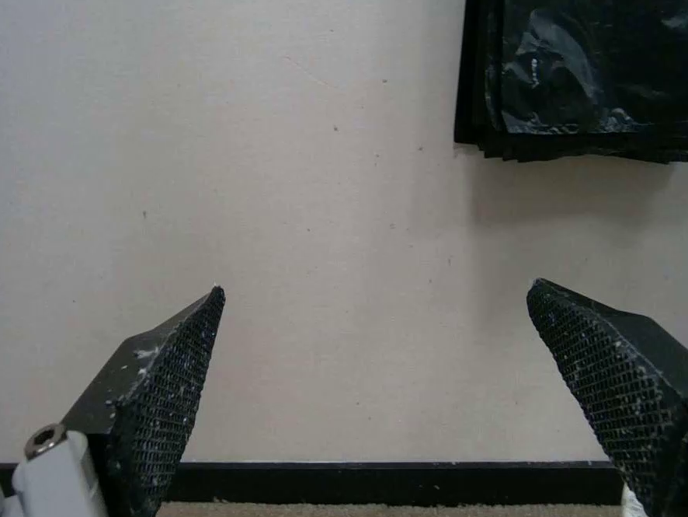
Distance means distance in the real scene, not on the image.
1. Compute the norm of the vector from the spot at (467, 244) to the spot at (491, 160).
88 millimeters
2. Camera distance of the spot at (109, 407)?
79 millimeters
3. Tell me the distance from the viewpoint to the spot at (467, 244).
510 millimeters
4. Determine whether the spot at (327, 413) is positioned at a distance of less than 800 millimeters from the camera.
yes
5. Say how far the spot at (526, 446) is from the spot at (191, 43).
667 millimeters
